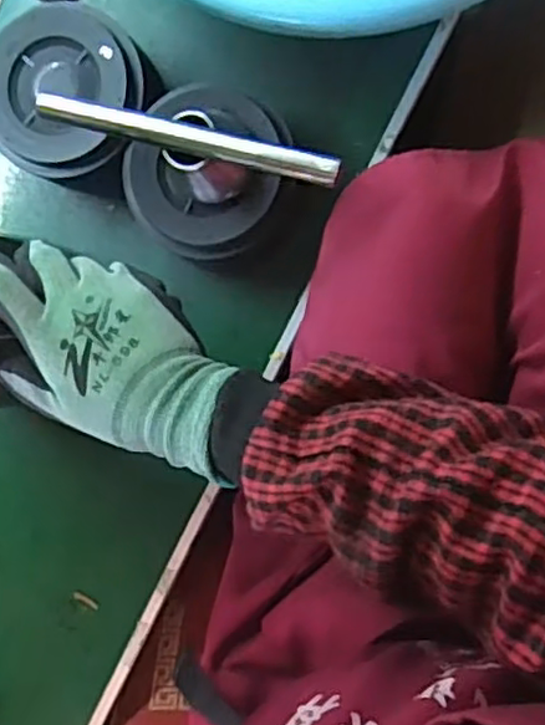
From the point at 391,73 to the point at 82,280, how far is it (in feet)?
1.000

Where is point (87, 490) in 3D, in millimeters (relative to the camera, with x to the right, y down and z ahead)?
(-151, 105, 636)

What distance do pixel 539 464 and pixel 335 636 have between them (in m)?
0.201

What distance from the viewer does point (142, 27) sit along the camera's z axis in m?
0.611

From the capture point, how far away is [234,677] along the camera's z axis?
50.8cm

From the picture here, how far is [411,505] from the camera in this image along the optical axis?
331 mm

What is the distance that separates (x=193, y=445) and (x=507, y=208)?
268mm

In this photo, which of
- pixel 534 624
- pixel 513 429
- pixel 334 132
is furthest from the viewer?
pixel 334 132

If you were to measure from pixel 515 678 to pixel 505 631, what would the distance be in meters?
0.022

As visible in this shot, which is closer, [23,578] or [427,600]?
[427,600]

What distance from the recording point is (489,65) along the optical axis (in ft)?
2.309

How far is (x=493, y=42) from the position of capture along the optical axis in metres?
0.700

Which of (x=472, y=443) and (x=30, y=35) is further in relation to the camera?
(x=30, y=35)

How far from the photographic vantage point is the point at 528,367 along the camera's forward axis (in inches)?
20.24

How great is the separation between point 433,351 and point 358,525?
18.5 cm

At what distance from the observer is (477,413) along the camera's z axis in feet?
1.152

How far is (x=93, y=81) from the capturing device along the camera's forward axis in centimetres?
55.6

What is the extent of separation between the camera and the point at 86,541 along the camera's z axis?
2.084 ft

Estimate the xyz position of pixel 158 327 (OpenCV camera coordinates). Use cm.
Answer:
(-6.2, -1.9, 42.7)

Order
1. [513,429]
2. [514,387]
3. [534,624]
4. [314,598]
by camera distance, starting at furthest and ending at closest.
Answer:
[514,387] > [314,598] > [513,429] > [534,624]

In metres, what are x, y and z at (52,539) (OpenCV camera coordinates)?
(-0.179, 0.144, 0.635)

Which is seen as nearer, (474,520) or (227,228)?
(474,520)

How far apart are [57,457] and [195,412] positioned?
0.919ft
